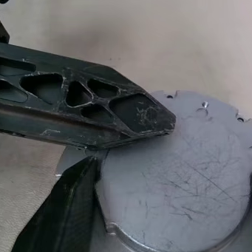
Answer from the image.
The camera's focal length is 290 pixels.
Input: Of point 56,14 and the lid located at 182,191, which has the smaller depth?
Output: The lid located at 182,191.
Input: Looking at this photo, what's the depth of point 62,247, in centimeters? A rough figure will do.
Output: 7 cm.
Input: Which lies at the greater depth: point 235,52 or point 99,169?
Output: Point 235,52.
Input: What distance is point 174,16 from the camera at, in centimeters? A rough figure will do.
Output: 21 cm.
